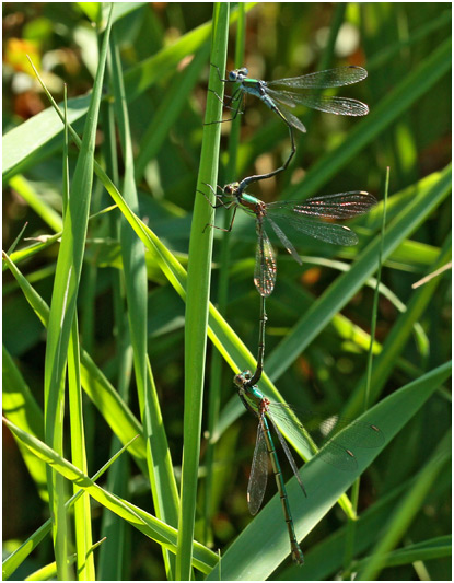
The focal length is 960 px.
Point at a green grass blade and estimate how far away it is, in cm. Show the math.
Position in the image: (198, 301)
Endpoints: (181, 576), (220, 3)
Apparent size = √((220 − 181)² + (576 − 3)²) = 574 px
Physical size ≈ 9.3 cm
Distance = focal length × physical size ÷ apparent size = 960 × 9.3 ÷ 574 = 15.6 cm
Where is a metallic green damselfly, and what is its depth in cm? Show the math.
Position in the image: (292, 220)
Endpoints: (216, 226), (375, 202)
Apparent size = √((375 − 216)² + (226 − 202)²) = 161 px
Physical size ≈ 3.4 cm
Distance = focal length × physical size ÷ apparent size = 960 × 3.4 ÷ 161 = 20.3 cm
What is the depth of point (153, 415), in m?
0.174
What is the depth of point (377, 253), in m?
0.200
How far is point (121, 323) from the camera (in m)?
0.203
